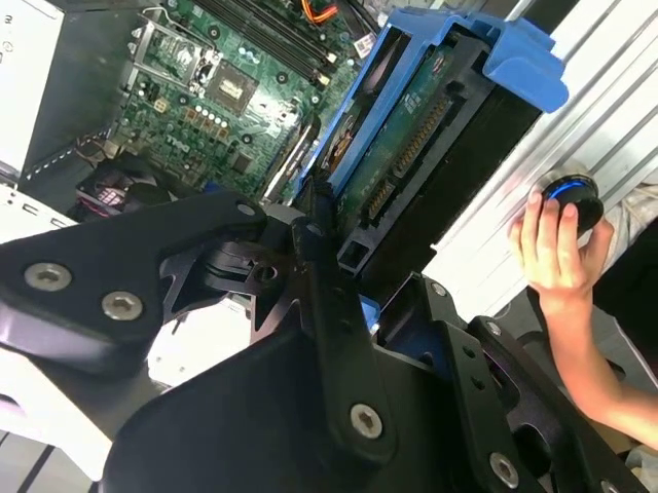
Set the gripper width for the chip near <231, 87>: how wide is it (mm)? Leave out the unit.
41
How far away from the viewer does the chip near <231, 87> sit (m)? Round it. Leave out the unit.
0.41
